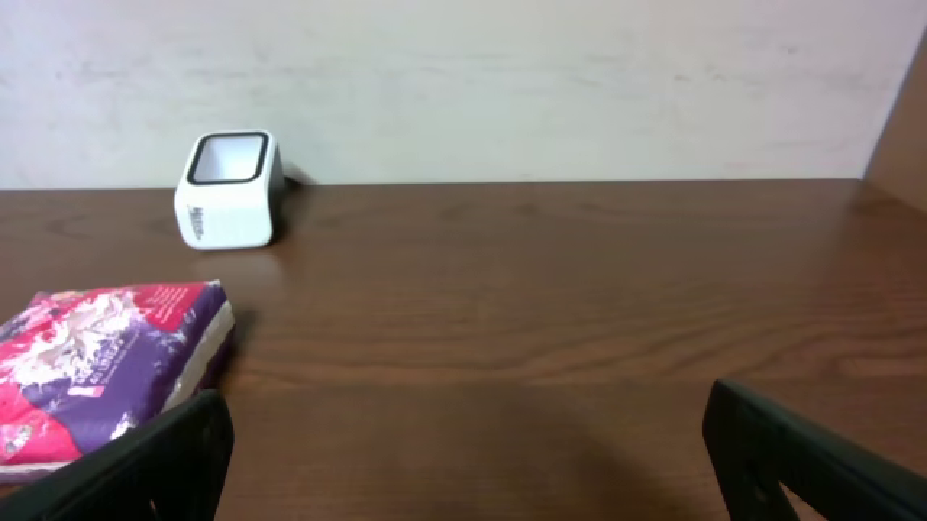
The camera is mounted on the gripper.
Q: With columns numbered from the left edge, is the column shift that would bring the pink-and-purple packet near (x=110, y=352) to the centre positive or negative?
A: positive
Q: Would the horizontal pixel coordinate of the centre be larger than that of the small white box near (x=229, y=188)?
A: yes
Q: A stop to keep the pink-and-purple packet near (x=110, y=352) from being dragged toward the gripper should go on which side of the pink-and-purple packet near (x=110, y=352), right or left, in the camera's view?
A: right
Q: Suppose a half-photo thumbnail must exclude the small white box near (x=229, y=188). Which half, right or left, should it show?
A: right
